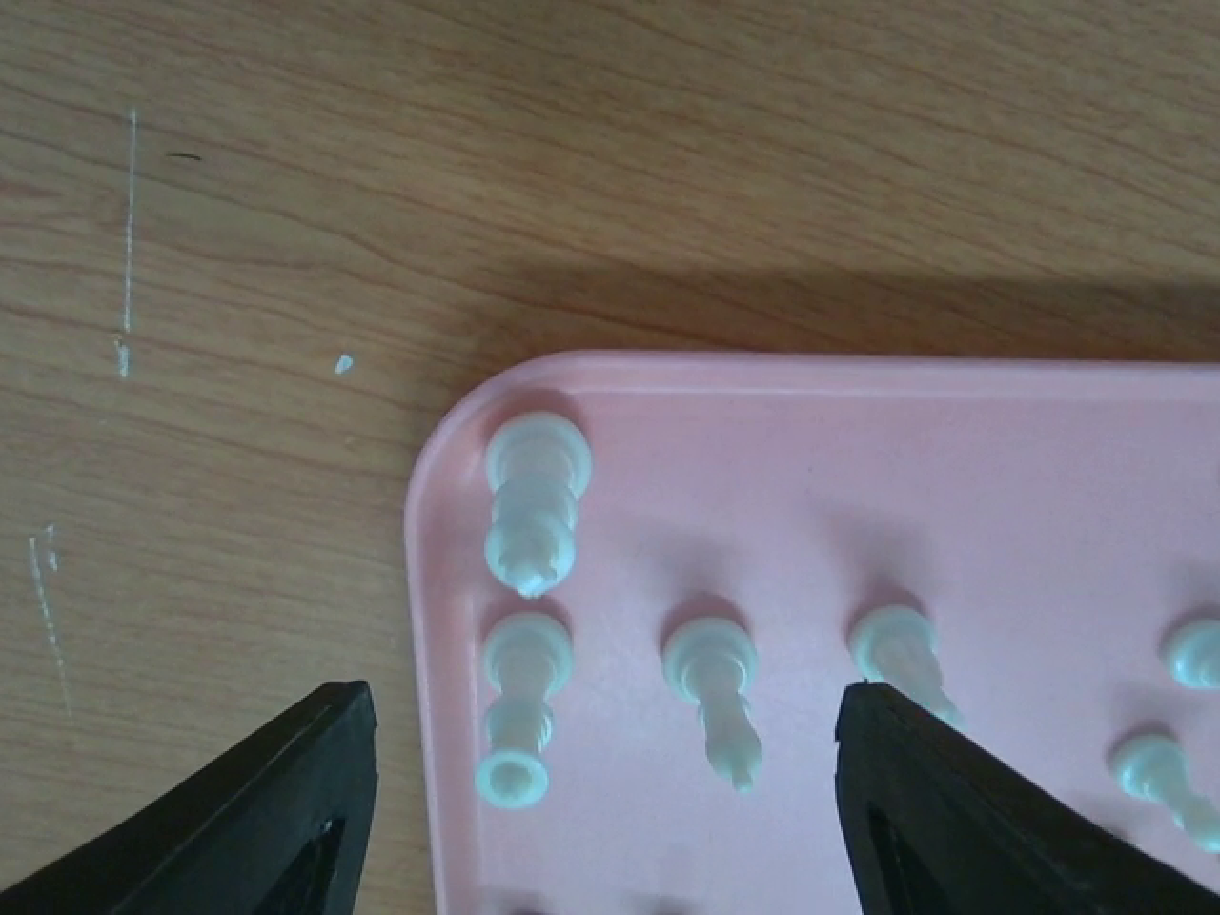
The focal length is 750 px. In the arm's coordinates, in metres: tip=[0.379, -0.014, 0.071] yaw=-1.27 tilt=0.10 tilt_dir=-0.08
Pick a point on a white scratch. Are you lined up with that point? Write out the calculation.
White scratch: at (35, 567)
Spot straight below the gripper: (598, 539)
Error right in the image ≈ -0.115 m
Error up in the image ≈ -0.006 m
Image right, in the arm's axes = (cos(yaw), sin(yaw)) = (cos(-1.27), sin(-1.27)) = (0.296, -0.955)
Image up, in the arm's axes = (-sin(yaw), cos(yaw)) = (0.955, 0.296)
Move = error right * image right + error up * image up = -0.115 * (0.296, -0.955) + (-0.006) * (0.955, 0.296) = (-0.040, 0.108) m
Target = tip + move = (0.379, -0.014) + (-0.040, 0.108) = (0.339, 0.094) m
Length of the move = sqrt((-0.040)^2 + 0.108^2) = 0.115 m
Lined up (within 0.02 m)? 0.115 >= 0.02, so no
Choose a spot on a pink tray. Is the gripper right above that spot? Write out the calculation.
Pink tray: at (1032, 500)
Spot straight below the gripper: (598, 539)
Error right in the image ≈ 0.087 m
Error up in the image ≈ 0.007 m
Image right, in the arm's axes = (cos(yaw), sin(yaw)) = (cos(-1.27), sin(-1.27)) = (0.296, -0.955)
Image up, in the arm's axes = (-sin(yaw), cos(yaw)) = (0.955, 0.296)
Move = error right * image right + error up * image up = 0.087 * (0.296, -0.955) + 0.007 * (0.955, 0.296) = (0.032, -0.081) m
Target = tip + move = (0.379, -0.014) + (0.032, -0.081) = (0.411, -0.095) m
Length of the move = sqrt(0.032^2 + (-0.081)^2) = 0.087 m
Lined up (within 0.02 m)? 0.087 >= 0.02, so no
